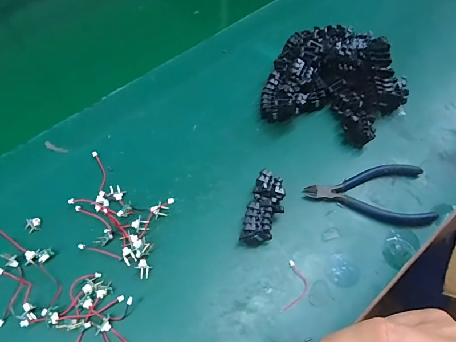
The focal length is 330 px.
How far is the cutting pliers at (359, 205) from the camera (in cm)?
32.4
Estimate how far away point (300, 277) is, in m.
0.279
